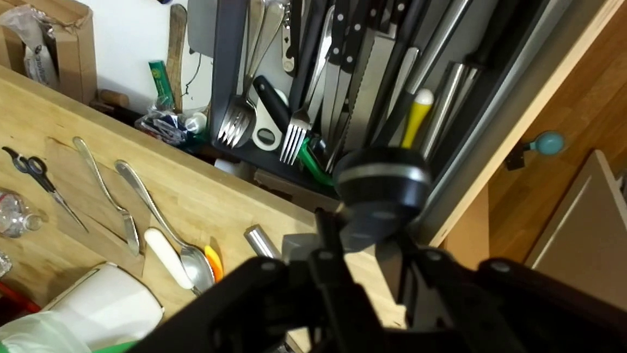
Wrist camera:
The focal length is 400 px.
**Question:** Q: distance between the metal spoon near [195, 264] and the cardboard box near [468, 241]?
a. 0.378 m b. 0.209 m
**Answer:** a

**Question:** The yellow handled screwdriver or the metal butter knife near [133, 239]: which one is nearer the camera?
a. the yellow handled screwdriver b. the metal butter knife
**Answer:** a

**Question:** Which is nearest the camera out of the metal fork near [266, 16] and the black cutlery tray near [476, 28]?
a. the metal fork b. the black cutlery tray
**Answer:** b

